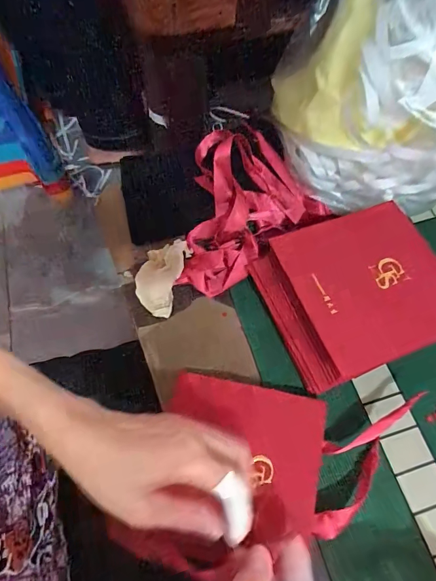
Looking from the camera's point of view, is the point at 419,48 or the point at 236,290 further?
the point at 236,290

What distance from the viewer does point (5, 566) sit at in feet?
1.137

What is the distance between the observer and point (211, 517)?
250 mm

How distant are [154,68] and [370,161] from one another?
1.443 feet

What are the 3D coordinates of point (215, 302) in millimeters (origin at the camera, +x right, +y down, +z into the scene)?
(-3, 13, 398)

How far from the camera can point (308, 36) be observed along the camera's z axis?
13.40 inches

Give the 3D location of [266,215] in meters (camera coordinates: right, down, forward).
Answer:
(0.053, -0.083, 0.408)

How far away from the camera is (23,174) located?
0.948m

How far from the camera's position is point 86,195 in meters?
1.087

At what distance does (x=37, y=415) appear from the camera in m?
0.261

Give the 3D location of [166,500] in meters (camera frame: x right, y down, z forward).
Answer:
(-0.034, 0.139, 0.245)

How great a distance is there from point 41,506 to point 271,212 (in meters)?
0.415

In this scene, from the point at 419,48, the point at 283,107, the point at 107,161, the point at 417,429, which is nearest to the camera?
the point at 419,48

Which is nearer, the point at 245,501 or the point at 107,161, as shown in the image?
the point at 245,501

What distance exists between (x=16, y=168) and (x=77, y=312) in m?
0.391

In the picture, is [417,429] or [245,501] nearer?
[245,501]

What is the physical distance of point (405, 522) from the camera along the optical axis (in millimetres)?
310

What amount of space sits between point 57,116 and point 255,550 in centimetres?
121.3

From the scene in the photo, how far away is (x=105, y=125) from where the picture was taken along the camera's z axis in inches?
40.14

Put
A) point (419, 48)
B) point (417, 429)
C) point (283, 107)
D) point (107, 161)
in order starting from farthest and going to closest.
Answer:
point (107, 161) > point (283, 107) > point (417, 429) > point (419, 48)

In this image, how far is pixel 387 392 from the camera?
0.355m

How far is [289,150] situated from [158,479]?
0.336m

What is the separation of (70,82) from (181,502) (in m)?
1.037
